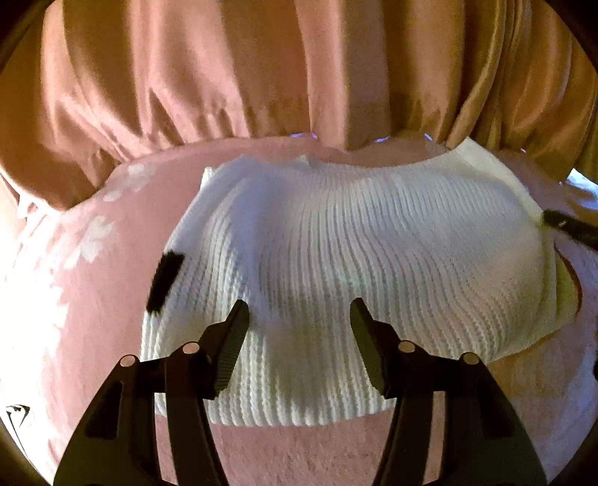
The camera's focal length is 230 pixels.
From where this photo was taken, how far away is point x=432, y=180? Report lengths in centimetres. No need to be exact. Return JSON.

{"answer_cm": 20}

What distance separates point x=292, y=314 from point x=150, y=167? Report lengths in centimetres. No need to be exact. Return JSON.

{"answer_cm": 39}

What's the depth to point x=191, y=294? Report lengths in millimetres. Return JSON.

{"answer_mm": 134}

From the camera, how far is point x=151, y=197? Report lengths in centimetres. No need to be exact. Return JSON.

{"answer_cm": 29}

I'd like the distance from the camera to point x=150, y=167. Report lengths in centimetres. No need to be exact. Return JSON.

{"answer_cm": 35}

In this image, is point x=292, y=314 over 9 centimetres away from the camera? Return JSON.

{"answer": true}

